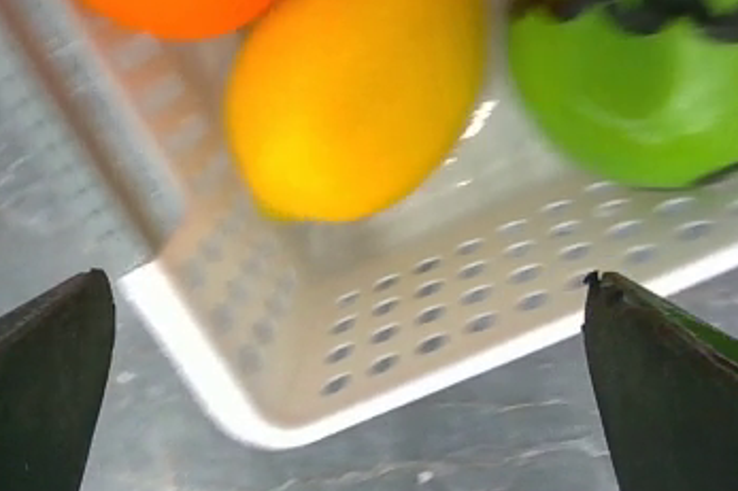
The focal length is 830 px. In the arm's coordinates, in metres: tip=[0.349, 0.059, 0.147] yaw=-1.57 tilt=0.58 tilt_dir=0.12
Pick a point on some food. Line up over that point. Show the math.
Food: pixel (356, 81)
Spot straight below the gripper: (367, 163)
Error right in the picture ≈ -0.003 m
Error up in the picture ≈ 0.022 m
Picture right, in the arm's axes = (cos(yaw), sin(yaw)) = (cos(-1.57), sin(-1.57)) = (0.001, -1.000)
Picture up, in the arm's axes = (-sin(yaw), cos(yaw)) = (1.000, 0.001)
Move = error right × picture right + error up × picture up = -0.003 × (0.001, -1.000) + 0.022 × (1.000, 0.001) = (0.022, 0.003) m
Goal = tip + move = (0.349, 0.059) + (0.022, 0.003) = (0.371, 0.062) m
Distance to move = √(0.022² + 0.003²) = 0.022 m
Lined up before the move (within 0.02 m)? 0.022 ≥ 0.02, so no
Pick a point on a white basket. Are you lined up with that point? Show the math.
White basket: pixel (377, 358)
Spot straight below the gripper: (367, 163)
Error right in the picture ≈ 0.003 m
Error up in the picture ≈ -0.054 m
Picture right, in the arm's axes = (cos(yaw), sin(yaw)) = (cos(-1.57), sin(-1.57)) = (0.001, -1.000)
Picture up, in the arm's axes = (-sin(yaw), cos(yaw)) = (1.000, 0.001)
Move = error right × picture right + error up × picture up = 0.003 × (0.001, -1.000) + (-0.054) × (1.000, 0.001) = (-0.054, -0.003) m
Goal = tip + move = (0.349, 0.059) + (-0.054, -0.003) = (0.295, 0.056) m
Distance to move = √((-0.054)² + (-0.003)²) = 0.054 m
Lined up (within 0.02 m)? 0.054 ≥ 0.02, so no
